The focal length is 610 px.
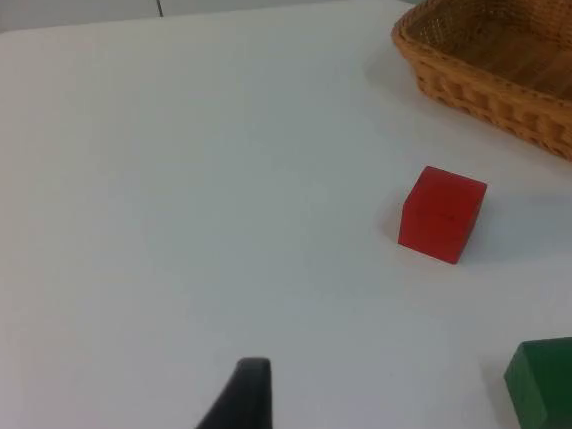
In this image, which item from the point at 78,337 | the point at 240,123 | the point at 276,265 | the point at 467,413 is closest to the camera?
the point at 467,413

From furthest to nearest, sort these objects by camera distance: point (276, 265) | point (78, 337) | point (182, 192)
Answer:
1. point (182, 192)
2. point (276, 265)
3. point (78, 337)

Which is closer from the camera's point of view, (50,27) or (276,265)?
(276,265)

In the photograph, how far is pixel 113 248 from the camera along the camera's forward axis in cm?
51.4

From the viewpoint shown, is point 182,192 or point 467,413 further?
point 182,192

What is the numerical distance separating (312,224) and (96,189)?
0.659ft

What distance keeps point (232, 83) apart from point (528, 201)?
0.321 metres

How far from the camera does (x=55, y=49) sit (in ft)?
2.342

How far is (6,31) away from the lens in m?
0.746

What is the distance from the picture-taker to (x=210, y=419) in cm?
8.8

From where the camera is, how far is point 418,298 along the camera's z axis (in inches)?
18.36

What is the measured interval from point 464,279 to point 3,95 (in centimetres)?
50.8

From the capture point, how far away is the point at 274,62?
0.679 m

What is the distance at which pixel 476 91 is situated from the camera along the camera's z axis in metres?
0.560

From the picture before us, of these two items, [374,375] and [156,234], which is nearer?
[374,375]

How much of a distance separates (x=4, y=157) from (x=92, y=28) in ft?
0.736

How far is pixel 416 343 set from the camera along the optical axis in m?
0.441

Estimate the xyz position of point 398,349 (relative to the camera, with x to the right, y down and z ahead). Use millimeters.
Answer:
(81, 97, 438)

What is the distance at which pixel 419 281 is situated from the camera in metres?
0.477

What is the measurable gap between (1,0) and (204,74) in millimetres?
259

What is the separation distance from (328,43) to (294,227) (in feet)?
0.898

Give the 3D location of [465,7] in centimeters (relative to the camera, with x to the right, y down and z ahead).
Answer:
(18.9, -21.8, 65.7)

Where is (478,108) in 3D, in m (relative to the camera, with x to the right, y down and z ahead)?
(0.180, -0.099, 0.581)
